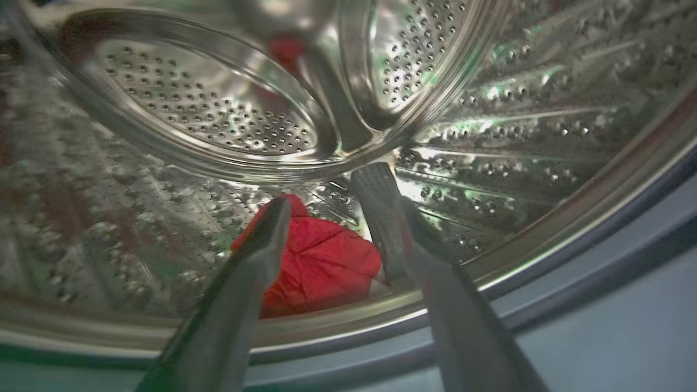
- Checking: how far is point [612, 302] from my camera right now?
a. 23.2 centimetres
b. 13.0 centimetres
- b
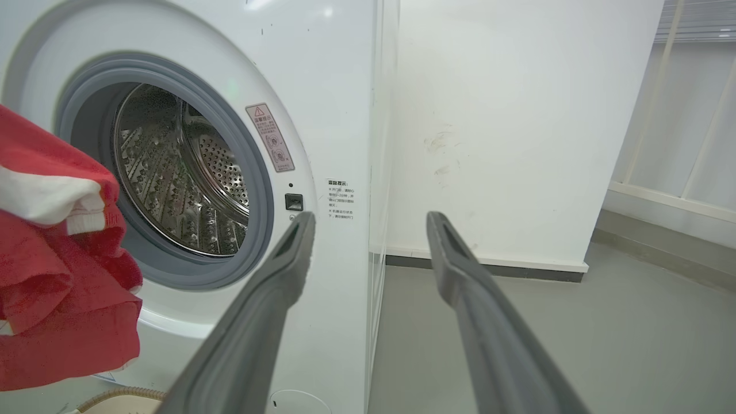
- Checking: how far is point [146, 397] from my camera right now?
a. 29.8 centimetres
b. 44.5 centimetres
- b
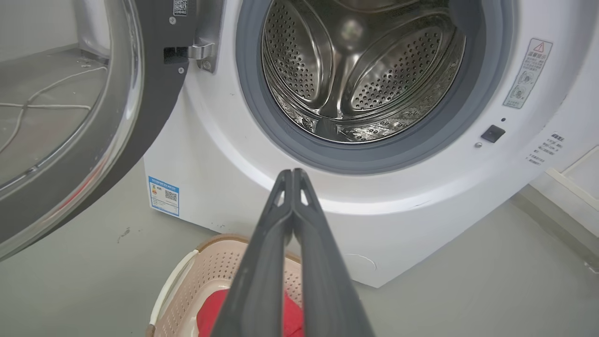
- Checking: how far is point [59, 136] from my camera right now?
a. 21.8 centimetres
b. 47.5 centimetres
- a
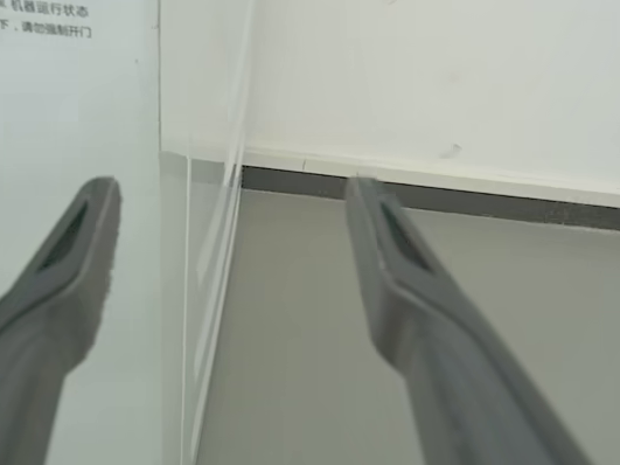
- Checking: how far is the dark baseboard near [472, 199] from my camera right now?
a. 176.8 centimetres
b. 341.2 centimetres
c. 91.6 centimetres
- c
